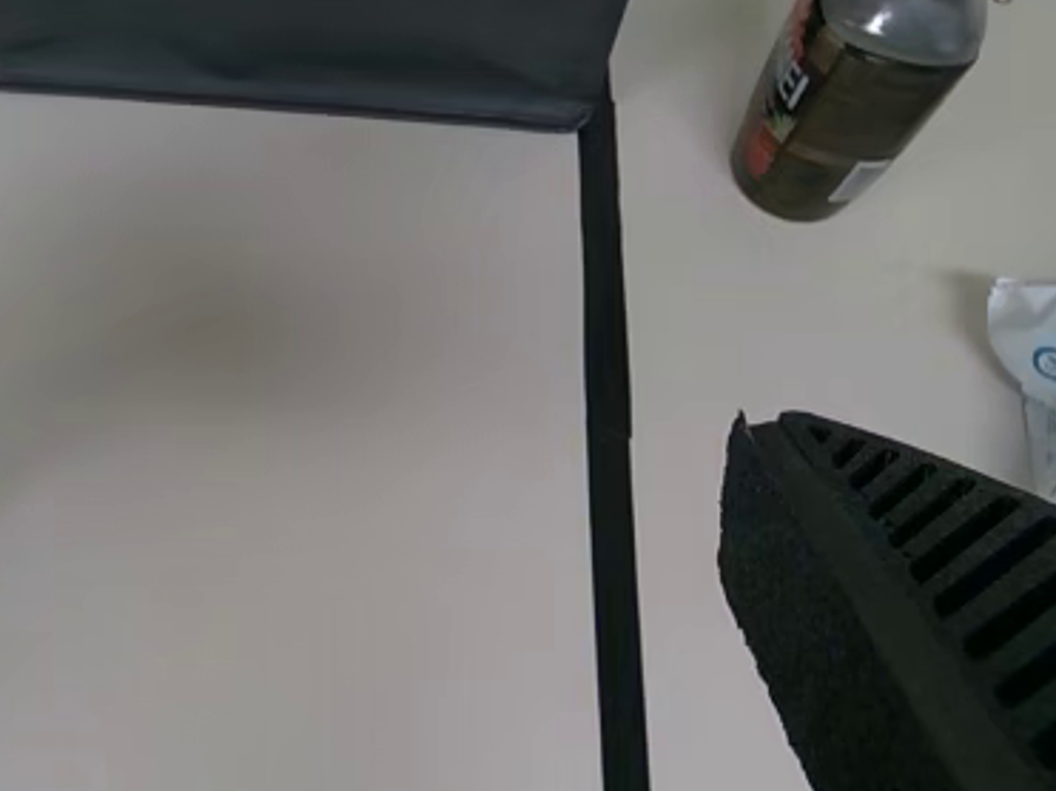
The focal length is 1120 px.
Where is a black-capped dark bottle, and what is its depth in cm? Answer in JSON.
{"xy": [883, 35], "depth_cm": 41.8}
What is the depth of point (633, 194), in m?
0.528
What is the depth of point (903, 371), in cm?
49.8
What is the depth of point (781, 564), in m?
0.099
